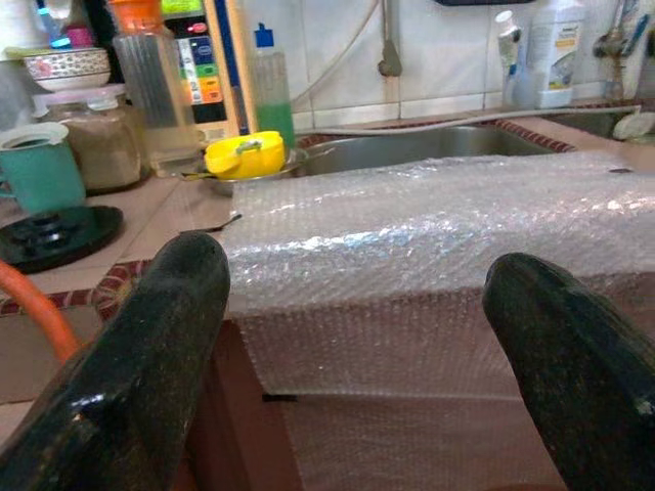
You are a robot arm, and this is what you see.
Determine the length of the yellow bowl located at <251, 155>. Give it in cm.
10.7cm.
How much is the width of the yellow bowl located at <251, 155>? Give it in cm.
5.1cm.
